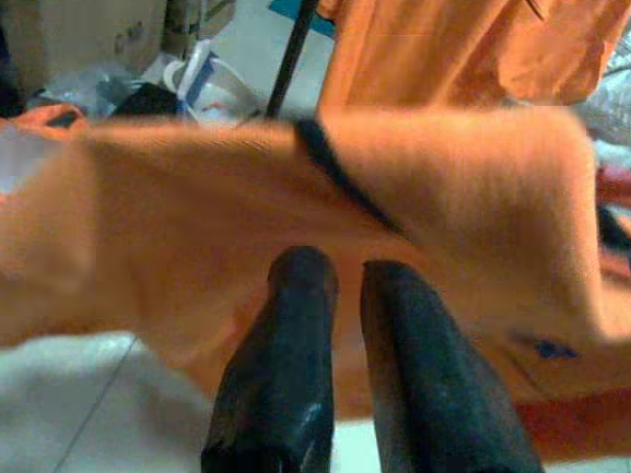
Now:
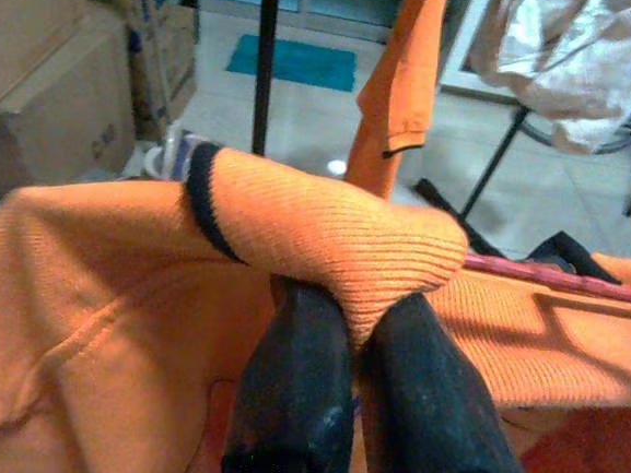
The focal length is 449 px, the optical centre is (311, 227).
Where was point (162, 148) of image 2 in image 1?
[185, 63]
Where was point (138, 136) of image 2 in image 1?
[163, 45]
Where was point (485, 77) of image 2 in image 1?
hidden
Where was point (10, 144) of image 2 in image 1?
[33, 5]
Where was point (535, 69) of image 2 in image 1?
hidden
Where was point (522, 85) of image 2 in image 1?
hidden
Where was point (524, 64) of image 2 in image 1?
hidden
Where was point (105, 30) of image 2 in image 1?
out of view
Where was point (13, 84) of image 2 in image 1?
out of view
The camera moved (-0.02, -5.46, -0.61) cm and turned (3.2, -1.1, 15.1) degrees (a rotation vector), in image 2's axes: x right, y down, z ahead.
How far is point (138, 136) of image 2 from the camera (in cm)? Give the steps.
Match in image 1: (163, 45)
Lens distortion: small
Without the rotation = (163, 45) rotated by (-3.2, 1.1, -15.1) degrees = (137, 117)
Parallax in y = 117 - 136 = -19 px
Pixels from centre = 117 - 227 = -110 px
Depth = (focal length * move down - pixels from centre * move ahead) / parallax = (449 * (-5.46) - (-110) * (-0.61)) / (-19) = (-2451.54 - 67.1) / (-19) = -2518.64 / (-19) = 132.6 cm
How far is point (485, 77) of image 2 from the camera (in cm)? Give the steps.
Match in image 1: hidden, so can't triangulate
Estimated depth: about 99.0 cm
